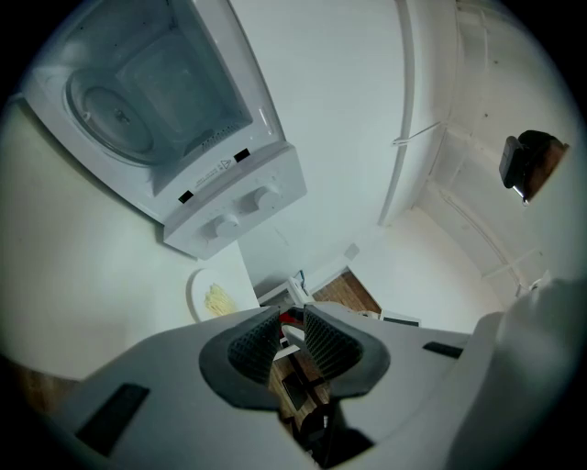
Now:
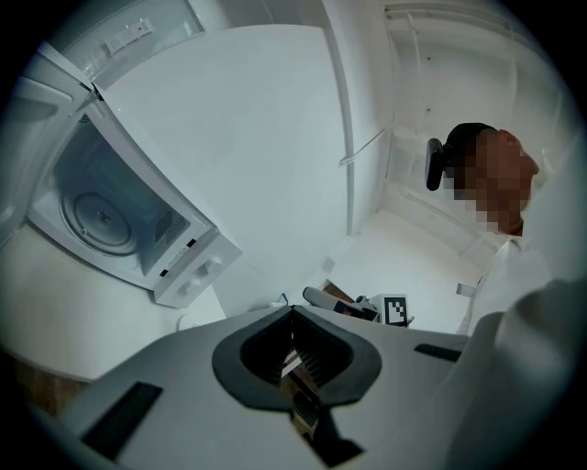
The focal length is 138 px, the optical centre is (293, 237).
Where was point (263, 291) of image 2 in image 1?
[283, 263]
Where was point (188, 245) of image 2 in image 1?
[236, 157]
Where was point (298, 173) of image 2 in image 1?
[352, 139]
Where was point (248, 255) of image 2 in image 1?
[278, 220]
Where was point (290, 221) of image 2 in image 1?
[330, 193]
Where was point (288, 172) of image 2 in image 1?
[342, 135]
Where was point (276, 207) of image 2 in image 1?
[321, 172]
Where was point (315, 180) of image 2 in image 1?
[366, 153]
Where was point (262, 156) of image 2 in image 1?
[321, 108]
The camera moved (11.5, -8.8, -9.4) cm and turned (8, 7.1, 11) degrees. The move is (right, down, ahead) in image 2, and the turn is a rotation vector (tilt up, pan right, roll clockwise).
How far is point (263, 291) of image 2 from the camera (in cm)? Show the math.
In image 1: (283, 263)
Lens distortion: small
Without the rotation = (283, 263) rotated by (-8, -7.1, -11) degrees = (272, 287)
Shift in x = 272 - 263 = 9 px, too small to triangulate
Estimated depth ~ 133.3 cm
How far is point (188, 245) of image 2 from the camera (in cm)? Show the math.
In image 1: (236, 157)
Lens distortion: too large to triangulate
Estimated depth ~ 27.0 cm
